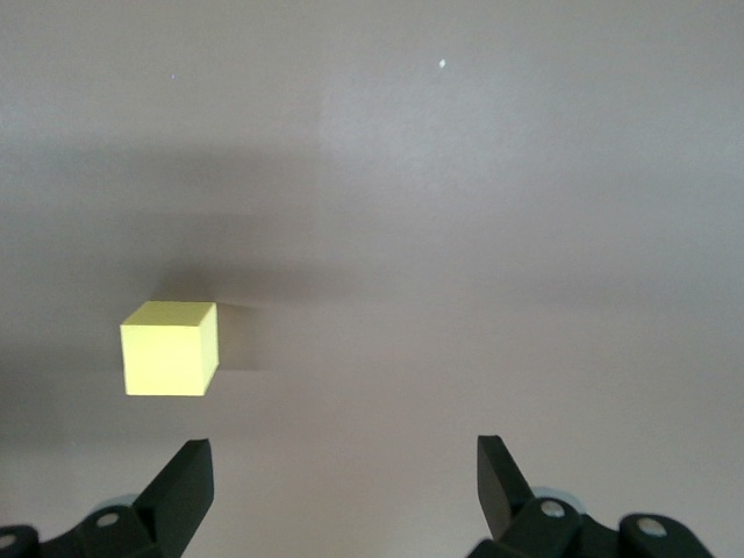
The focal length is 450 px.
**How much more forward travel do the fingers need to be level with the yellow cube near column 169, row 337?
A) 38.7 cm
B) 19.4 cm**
B

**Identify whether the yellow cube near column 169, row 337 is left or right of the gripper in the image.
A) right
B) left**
B

